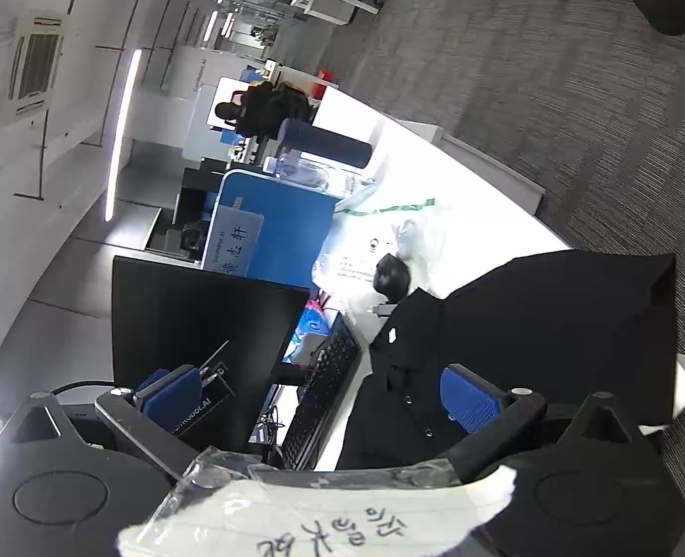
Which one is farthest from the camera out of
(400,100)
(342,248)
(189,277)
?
(400,100)

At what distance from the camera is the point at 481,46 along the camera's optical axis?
4.920 feet

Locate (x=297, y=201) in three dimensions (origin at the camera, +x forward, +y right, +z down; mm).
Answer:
(734, -90, -156)

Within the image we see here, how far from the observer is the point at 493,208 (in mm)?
428

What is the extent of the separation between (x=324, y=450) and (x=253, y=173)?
23.02 inches

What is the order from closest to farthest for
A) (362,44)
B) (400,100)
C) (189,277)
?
(189,277)
(400,100)
(362,44)

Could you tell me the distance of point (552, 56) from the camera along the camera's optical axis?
109.5cm

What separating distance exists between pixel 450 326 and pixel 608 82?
3.702 ft

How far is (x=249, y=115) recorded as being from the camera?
2.99m

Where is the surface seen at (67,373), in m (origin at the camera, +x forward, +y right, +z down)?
(2.617, -2.477, 0.859)

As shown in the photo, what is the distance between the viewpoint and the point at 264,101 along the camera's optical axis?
299.9 cm

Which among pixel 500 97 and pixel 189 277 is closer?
pixel 189 277

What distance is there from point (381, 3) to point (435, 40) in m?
1.42

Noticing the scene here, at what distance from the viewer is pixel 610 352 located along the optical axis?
24.3 centimetres

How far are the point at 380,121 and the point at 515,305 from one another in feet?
1.85

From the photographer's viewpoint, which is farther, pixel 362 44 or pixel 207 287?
pixel 362 44

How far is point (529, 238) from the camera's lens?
370mm

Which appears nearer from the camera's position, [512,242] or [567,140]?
[512,242]

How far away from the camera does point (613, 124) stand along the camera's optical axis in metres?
0.87

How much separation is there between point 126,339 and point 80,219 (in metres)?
4.87

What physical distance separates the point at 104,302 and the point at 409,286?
12.799ft

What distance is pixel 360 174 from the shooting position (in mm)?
782

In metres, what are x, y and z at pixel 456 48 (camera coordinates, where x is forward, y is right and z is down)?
(1.696, 0.643, -1.261)
